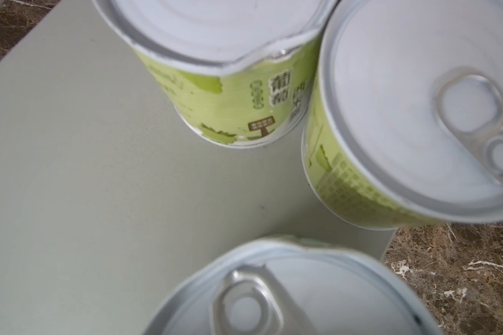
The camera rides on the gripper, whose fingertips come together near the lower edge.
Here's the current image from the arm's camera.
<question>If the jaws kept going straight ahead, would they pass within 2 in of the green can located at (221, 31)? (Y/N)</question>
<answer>N</answer>
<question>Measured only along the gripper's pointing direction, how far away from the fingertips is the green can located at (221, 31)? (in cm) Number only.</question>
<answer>2.1</answer>
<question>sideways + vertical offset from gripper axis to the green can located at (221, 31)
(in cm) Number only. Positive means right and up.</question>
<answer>(-1.8, 8.9)</answer>
